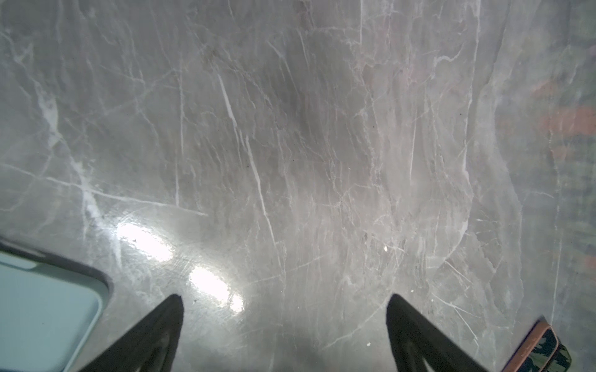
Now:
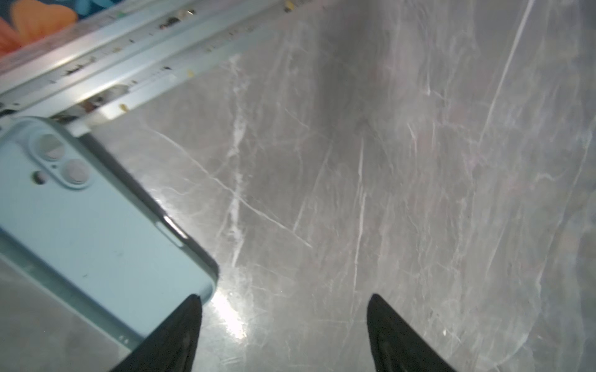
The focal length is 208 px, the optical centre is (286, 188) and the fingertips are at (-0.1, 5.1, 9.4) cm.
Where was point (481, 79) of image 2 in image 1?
out of view
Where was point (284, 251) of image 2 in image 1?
[175, 229]
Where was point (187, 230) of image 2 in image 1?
[41, 246]
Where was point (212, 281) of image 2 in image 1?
[96, 293]
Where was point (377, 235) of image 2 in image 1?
[278, 177]
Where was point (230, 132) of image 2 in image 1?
[38, 116]
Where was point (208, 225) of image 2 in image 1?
[66, 233]
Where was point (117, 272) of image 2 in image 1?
out of view
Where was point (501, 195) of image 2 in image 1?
[402, 93]
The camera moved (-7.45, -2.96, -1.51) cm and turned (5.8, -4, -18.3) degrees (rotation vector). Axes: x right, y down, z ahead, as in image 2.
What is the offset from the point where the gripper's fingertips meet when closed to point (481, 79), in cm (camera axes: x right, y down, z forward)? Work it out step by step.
In image 1: out of view, so can't triangulate
Estimated depth ≈ 18.0 cm
Right of the camera ≈ 17.0 cm
Down from the camera ≈ -8.8 cm
From the fingertips = (right, down, depth) - fingertips = (17.0, -8.8, 18.0) - (-0.1, 5.1, 9.4) = (17.1, -13.9, 8.6) cm
Would closing now pinch that exact spot? no
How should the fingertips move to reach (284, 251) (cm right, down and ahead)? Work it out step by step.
In image 1: (175, 229)
Lens distortion: small
Corrected for the turn = (175, 229) rotated by (-5.8, 4, 18.3) degrees = (181, 215)
Shift in x = 181 - 284 = -103 px
Pixels from centre = 181 - 286 = -105 px
Depth = (focal length · move right - pixels from centre · move ahead) / shift = (208 · (-7.45) - (-105) · (-1.51)) / (-103) = (-1549.6 - 158.55) / (-103) = -1708.15 / (-103) = 16.6 cm
Right of the camera ≈ -0.1 cm
Down from the camera ≈ 4.7 cm
From the fingertips = (right, down, depth) - fingertips = (-0.1, 4.7, 16.6) - (-0.1, 5.1, 9.4) = (0.0, -0.4, 7.2) cm
Would closing now pinch that exact spot? no
